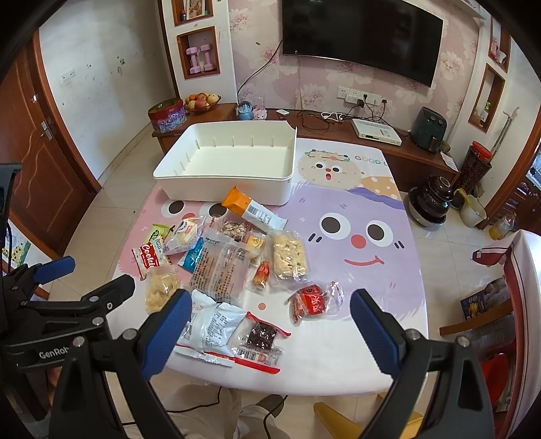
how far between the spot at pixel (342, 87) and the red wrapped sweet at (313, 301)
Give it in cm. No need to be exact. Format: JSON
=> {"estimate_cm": 146}
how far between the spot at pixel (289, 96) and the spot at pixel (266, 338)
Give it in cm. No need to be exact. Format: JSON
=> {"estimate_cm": 151}
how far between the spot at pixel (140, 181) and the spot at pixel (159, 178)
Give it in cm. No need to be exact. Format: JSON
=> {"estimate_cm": 148}
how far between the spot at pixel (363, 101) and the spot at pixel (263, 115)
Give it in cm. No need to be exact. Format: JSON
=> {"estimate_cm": 74}
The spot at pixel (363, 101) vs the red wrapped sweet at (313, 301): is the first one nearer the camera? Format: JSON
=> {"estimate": false}
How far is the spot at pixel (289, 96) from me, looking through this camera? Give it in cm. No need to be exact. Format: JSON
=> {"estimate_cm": 126}
